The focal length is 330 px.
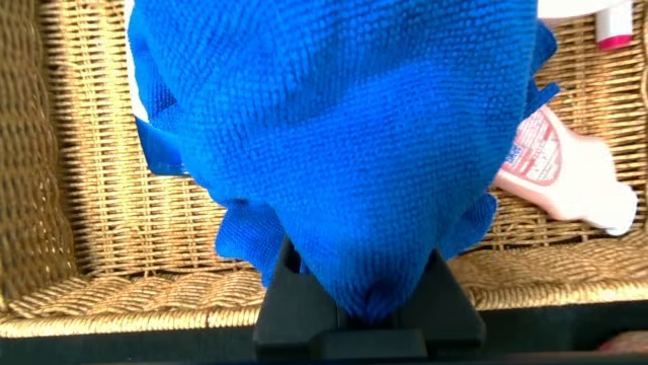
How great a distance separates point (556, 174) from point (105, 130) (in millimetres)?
289

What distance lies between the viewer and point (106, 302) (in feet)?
0.619

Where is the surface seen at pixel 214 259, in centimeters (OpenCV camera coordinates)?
(-7.1, 5.3, 22.3)

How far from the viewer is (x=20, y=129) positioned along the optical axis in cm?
20.0

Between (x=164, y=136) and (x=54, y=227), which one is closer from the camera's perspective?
(x=164, y=136)

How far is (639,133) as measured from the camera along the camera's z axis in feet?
0.668

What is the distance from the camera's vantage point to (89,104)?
0.737 ft

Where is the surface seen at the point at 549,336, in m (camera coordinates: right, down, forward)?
(0.155, 0.104, 0.217)

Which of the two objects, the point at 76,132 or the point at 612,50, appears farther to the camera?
the point at 76,132

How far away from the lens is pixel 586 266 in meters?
0.176

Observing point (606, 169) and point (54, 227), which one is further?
point (54, 227)

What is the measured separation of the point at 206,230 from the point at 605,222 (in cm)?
25.3

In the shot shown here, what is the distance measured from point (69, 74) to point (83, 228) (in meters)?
0.107

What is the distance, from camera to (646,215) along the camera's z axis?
0.205 metres

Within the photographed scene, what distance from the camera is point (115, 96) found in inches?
8.80

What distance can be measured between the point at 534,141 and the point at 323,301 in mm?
174

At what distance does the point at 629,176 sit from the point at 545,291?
0.118 meters

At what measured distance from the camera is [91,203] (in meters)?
0.228

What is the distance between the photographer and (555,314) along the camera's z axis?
21.6 centimetres

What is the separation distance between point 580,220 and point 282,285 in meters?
0.218

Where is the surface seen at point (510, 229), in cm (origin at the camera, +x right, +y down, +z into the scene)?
(12.7, 3.2, 21.4)
